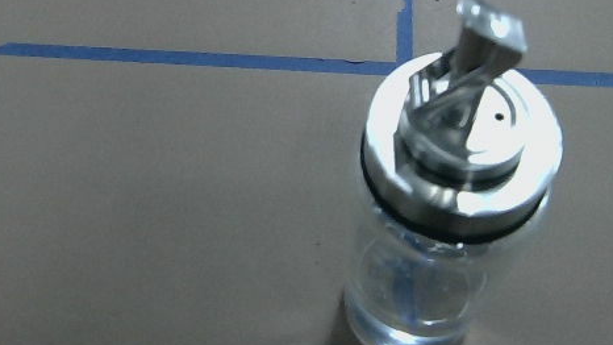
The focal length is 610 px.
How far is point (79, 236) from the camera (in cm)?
32.3
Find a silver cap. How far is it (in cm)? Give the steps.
Location: (463, 137)
Edge pixels: (403, 66), (541, 199)
Apparent span = sqrt((541 - 403)^2 + (199 - 66)^2) = 192 px
Actual span: about 5.0 cm
Distance = focal length * actual span / apparent span = 610 * 5.0 / 192 = 15.9 cm
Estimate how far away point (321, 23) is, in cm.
39.3
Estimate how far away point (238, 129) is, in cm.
35.3
